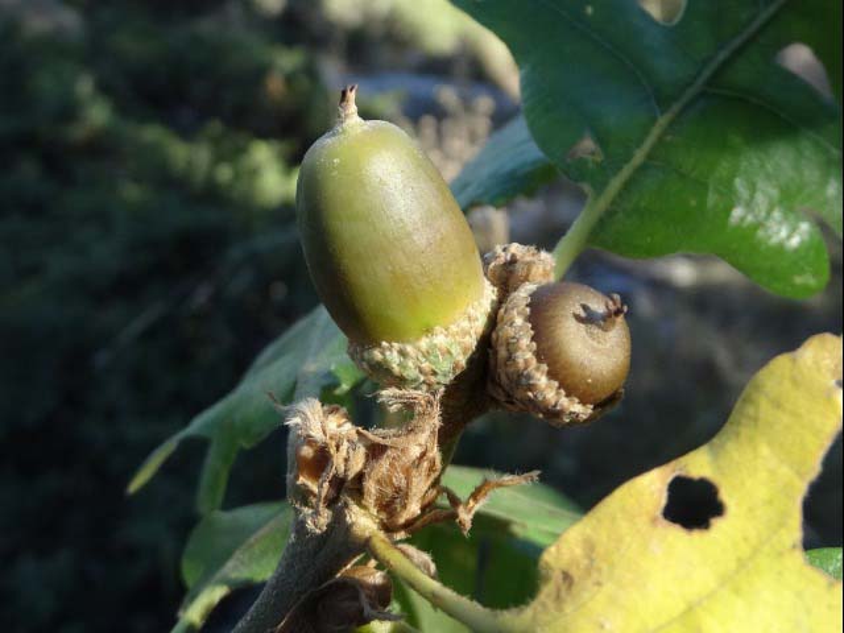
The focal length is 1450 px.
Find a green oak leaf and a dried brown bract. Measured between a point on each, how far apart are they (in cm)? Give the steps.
Green oak leaf: pixel (255, 406), depth ≈ 14.6 cm
Dried brown bract: pixel (365, 460), depth ≈ 10.8 cm
Difference in the image plane ≈ 1.3 cm
Depth difference = 14.6 - 10.8 = 3.8 cm
Straight-line distance = sqrt(difference in the image plane^2 + depth difference^2) = sqrt(1.3^2 + 3.8^2) = 4.0 cm
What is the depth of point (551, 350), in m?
0.111
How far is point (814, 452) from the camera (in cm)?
10.0
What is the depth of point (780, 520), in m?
0.101
